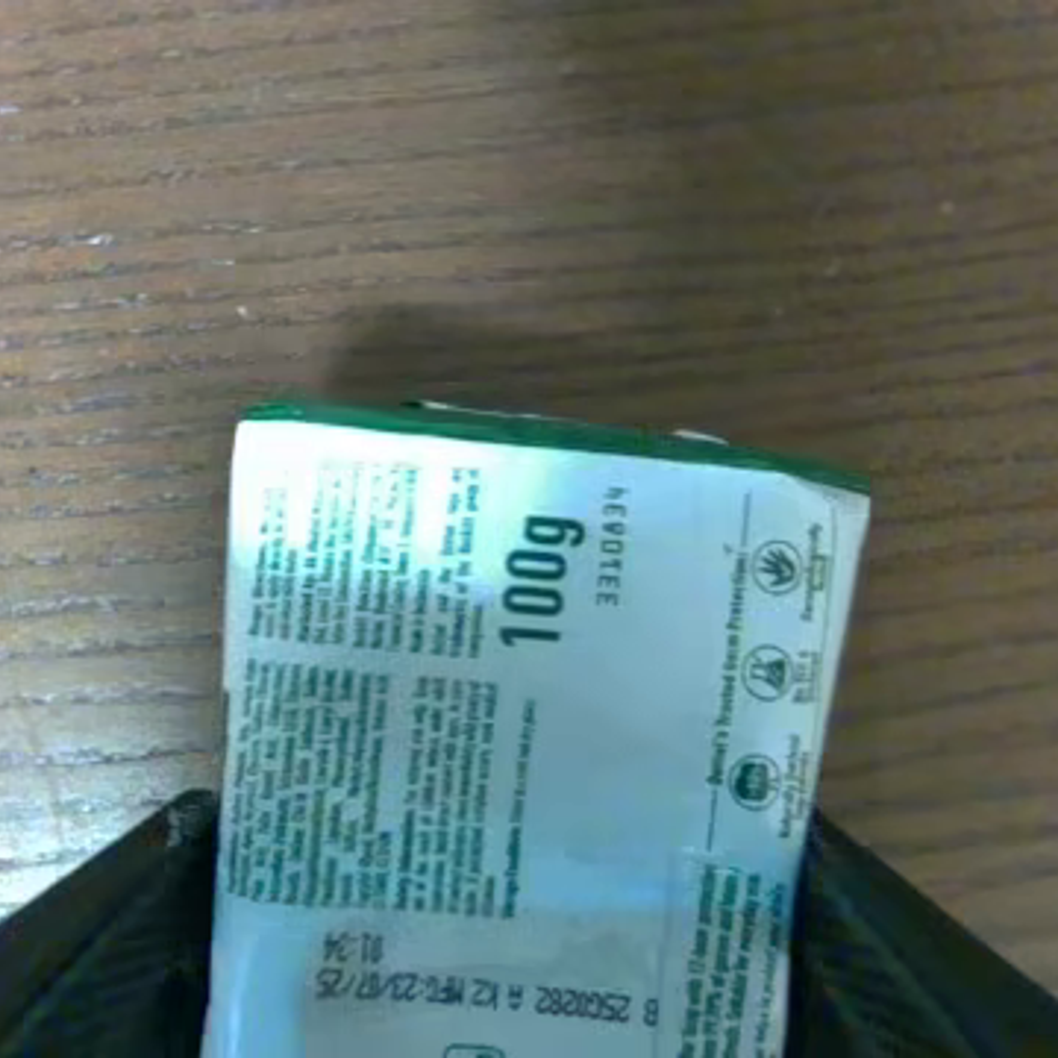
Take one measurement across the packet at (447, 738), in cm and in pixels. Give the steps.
Actual size ≈ 4.8 cm
Edges: (231, 728), (818, 756)
Size in the image = √((818 - 231)² + (756 - 728)²) = 588 px
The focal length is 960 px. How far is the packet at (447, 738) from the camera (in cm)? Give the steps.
Depth = focal length · actual size / size in the image = 960 · 4.8 / 588 = 7.8 cm
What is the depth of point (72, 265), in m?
0.108
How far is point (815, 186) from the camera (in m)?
0.112
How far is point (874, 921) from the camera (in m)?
0.068
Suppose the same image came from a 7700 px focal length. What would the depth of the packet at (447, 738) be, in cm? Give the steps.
Depth = focal length · actual size / size in the image = 7700 · 4.8 / 588 = 62.9 cm
